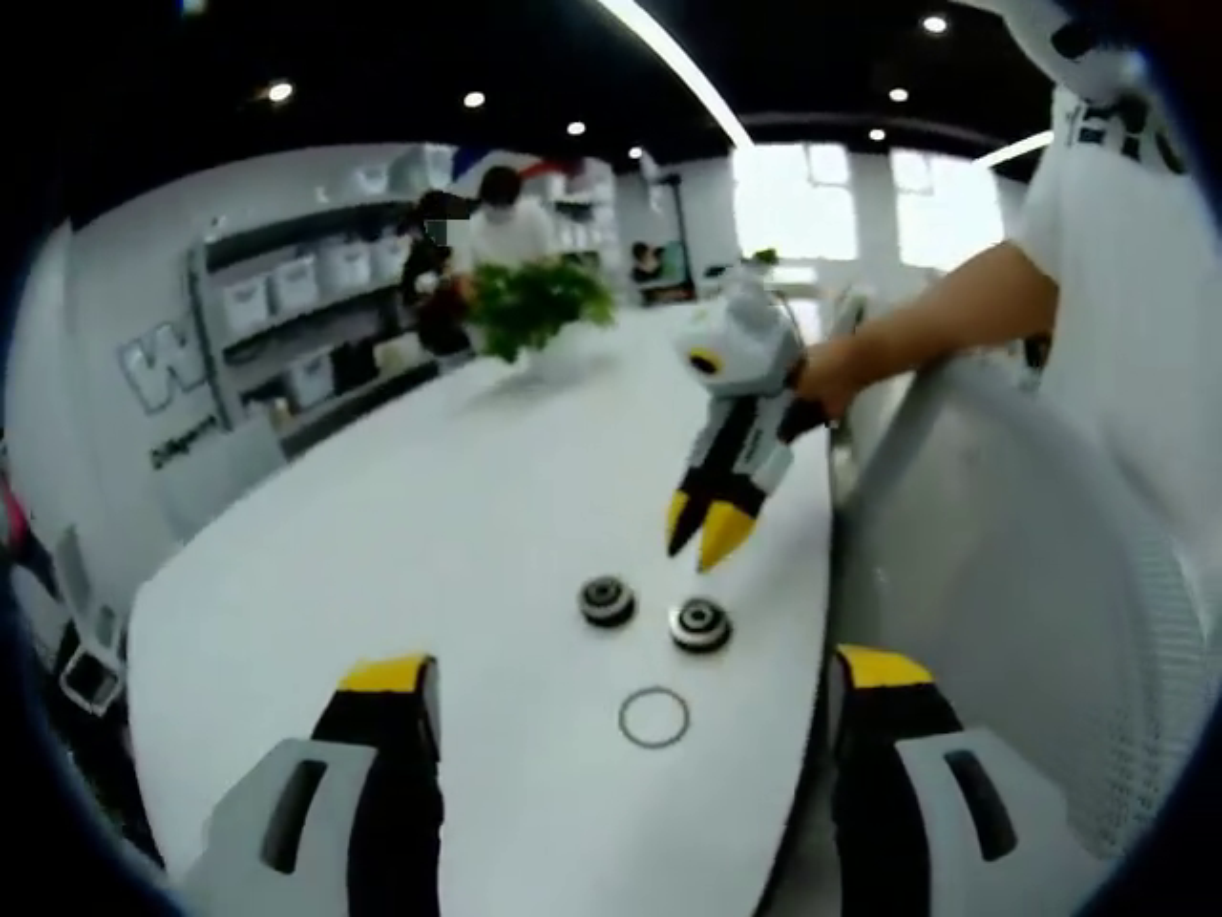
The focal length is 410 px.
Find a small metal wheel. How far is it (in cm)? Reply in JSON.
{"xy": [608, 602], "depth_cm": 29.3}
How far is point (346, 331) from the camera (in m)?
2.16
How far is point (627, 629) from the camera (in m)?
0.29
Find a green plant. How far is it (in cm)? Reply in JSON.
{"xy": [524, 304], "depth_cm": 80.1}
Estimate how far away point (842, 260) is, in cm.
386.6
